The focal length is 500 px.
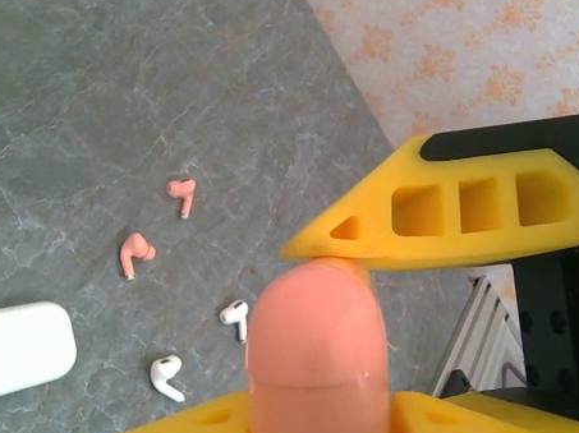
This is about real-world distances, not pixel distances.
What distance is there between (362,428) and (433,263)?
0.04 m

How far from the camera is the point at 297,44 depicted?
628mm

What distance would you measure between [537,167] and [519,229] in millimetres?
13

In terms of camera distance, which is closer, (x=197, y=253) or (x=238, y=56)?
(x=197, y=253)

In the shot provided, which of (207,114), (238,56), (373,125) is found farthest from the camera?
(373,125)

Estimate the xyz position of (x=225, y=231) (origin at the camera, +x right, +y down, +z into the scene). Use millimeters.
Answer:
(-53, 13, 429)

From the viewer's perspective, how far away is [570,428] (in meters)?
0.09

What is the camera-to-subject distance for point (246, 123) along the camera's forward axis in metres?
0.50

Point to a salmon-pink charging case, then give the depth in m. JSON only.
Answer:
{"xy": [315, 394], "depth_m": 0.068}

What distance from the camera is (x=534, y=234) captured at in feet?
0.31

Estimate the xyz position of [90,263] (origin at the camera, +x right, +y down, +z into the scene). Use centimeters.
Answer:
(-13.0, 3.1, 33.8)

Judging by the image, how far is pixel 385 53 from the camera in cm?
71.6

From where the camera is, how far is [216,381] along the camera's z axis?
1.206 feet

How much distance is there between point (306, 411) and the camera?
0.07 metres

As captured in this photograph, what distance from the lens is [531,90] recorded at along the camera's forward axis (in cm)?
63.4

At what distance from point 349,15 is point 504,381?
1.852ft

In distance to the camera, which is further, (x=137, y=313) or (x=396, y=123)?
(x=396, y=123)

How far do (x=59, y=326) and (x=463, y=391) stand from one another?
18.29 inches
